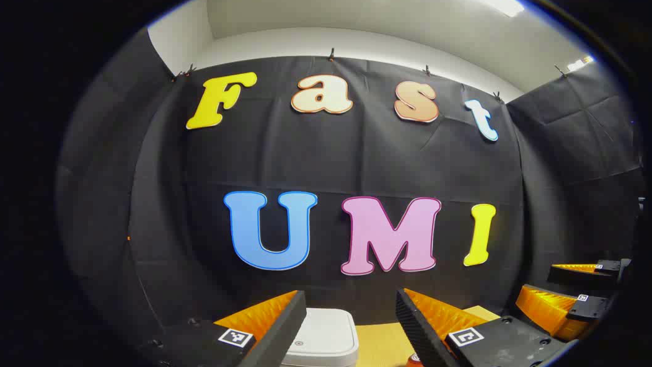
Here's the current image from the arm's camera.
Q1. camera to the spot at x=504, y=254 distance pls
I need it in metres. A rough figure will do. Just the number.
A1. 0.59

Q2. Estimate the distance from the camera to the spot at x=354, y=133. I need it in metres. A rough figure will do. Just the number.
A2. 0.68

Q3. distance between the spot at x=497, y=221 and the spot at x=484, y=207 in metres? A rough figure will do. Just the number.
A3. 0.12

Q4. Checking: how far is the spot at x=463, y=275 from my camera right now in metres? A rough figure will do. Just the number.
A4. 0.60

